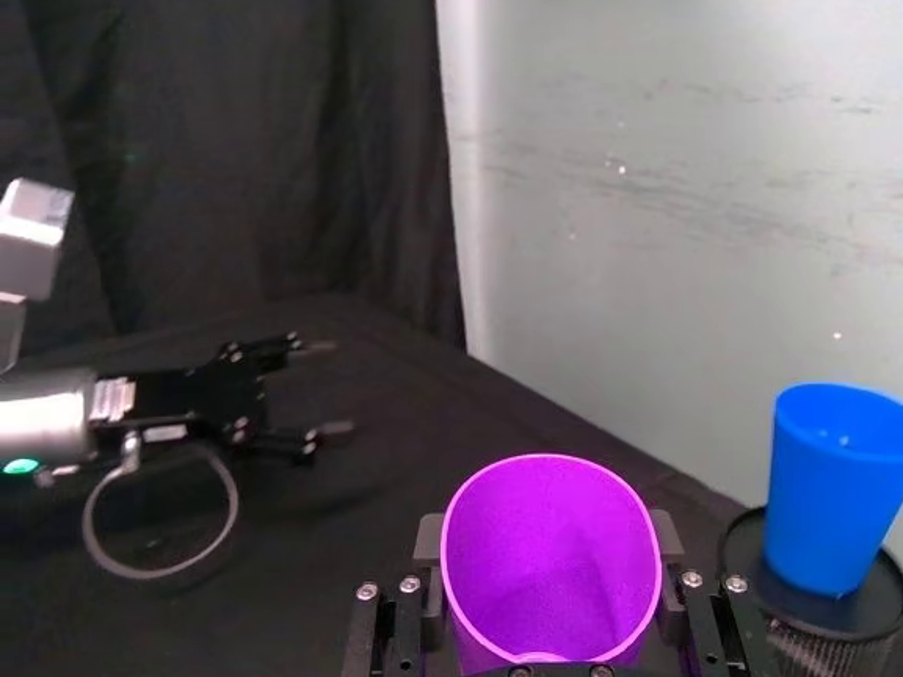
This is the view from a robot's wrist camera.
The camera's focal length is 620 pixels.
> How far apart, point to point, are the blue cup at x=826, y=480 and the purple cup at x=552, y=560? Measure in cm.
Approx. 14.0 centimetres.
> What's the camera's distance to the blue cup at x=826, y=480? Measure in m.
Approx. 0.249 metres.
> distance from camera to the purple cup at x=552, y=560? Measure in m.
Approx. 0.173 metres.
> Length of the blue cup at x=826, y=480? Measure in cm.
Approx. 9.6 centimetres.
